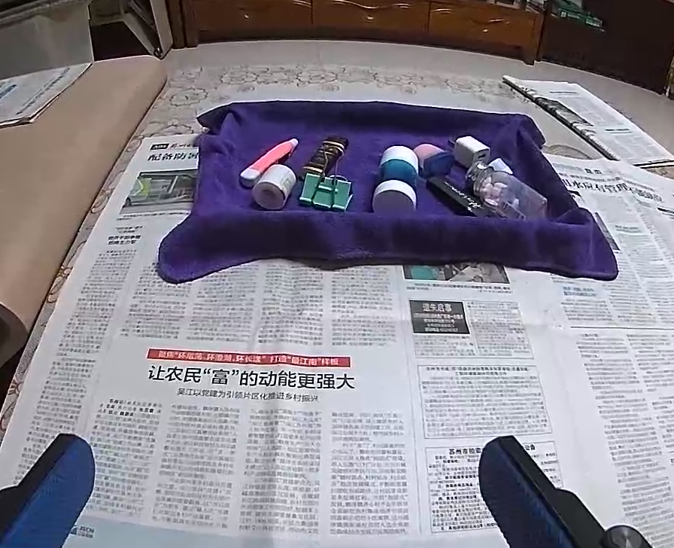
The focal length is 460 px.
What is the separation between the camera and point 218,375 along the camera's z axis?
28.1cm

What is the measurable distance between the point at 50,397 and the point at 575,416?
1.156 ft

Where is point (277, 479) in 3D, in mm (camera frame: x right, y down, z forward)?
(-31, 113, 236)

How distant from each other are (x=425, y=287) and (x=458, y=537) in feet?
0.605

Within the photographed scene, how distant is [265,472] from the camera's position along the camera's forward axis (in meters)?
0.239

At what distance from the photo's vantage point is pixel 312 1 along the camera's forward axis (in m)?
1.899

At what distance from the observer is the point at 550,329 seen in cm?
32.5

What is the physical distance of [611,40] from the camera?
205.9 cm

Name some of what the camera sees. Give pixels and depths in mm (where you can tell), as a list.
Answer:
- white jar (273, 185): 379 mm
- purple towel (294, 244): 348 mm
- black tube (454, 193): 413 mm
- low beige side table (31, 176): 367 mm
- clear bottle (508, 190)
- dark tube (325, 153): 450 mm

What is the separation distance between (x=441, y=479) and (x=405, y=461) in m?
0.024

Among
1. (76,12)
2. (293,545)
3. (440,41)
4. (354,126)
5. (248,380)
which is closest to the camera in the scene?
(293,545)

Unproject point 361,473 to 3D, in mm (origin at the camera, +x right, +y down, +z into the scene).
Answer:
(16, 111, 242)

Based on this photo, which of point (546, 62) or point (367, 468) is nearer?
point (367, 468)

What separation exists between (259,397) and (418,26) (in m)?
2.205

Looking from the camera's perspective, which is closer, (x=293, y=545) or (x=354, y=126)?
(x=293, y=545)

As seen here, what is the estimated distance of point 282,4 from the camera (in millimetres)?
1900

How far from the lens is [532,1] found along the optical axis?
214.7cm

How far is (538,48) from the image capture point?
211.9cm
